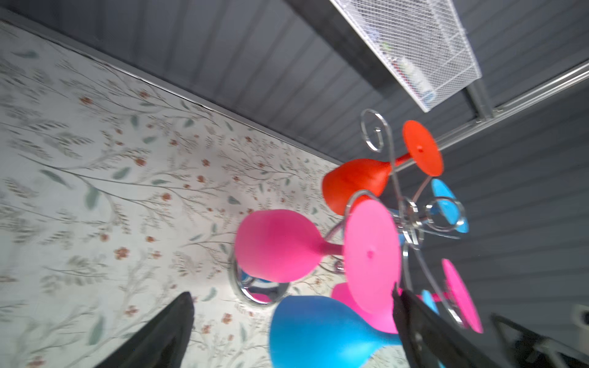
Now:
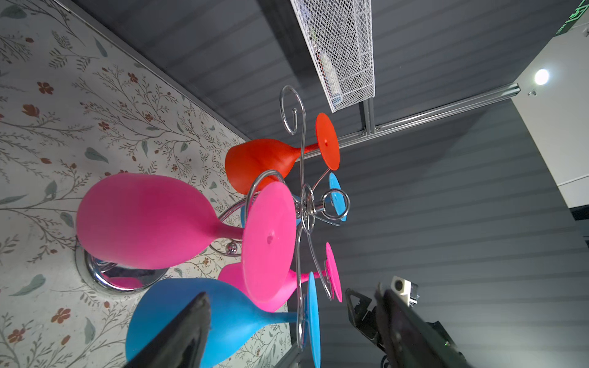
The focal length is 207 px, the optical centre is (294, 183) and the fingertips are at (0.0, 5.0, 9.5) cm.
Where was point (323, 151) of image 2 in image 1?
[418, 158]
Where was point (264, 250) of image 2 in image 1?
[366, 264]
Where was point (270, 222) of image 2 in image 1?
[368, 238]
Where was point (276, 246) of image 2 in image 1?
[378, 260]
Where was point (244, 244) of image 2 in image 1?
[347, 260]
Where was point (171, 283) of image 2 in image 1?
[294, 300]
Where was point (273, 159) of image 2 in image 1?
[364, 178]
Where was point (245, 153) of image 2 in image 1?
[337, 177]
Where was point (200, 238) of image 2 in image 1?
[313, 256]
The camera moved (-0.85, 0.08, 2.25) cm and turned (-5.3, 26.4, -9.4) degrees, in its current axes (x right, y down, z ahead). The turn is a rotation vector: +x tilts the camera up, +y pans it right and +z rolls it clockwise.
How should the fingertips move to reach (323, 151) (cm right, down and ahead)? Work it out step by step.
Same point in image 1: (418, 158)
Lens distortion: small
Without the rotation = (418, 158) rotated by (5.3, -26.4, 9.4) degrees = (315, 154)
Disparity in x = 315 - 323 = -8 px, too small to triangulate
Depth ~ 28.2 cm
Right of the camera ~ 4.0 cm
Down from the camera ~ -4.2 cm
From the fingertips = (right, down, depth) - fingertips = (4.0, -4.2, 28.2) - (0.0, 5.0, 9.5) = (4.0, -9.2, 18.7) cm
Between the fingers? no
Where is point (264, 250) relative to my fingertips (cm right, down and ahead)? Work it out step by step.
Same point in image 1: (366, 264)
Lens distortion: small
Without the rotation = (366, 264) rotated by (5.3, -26.4, 9.4) degrees = (256, 242)
Disparity in x = 256 - 264 = -8 px, too small to triangulate
Depth ~ 13.5 cm
Right of the camera ~ -1.9 cm
Down from the camera ~ 4.0 cm
From the fingertips = (right, down, depth) - fingertips = (-1.9, 4.0, 13.5) - (0.0, 5.0, 9.5) = (-1.9, -1.0, 4.0) cm
Between the fingers? no
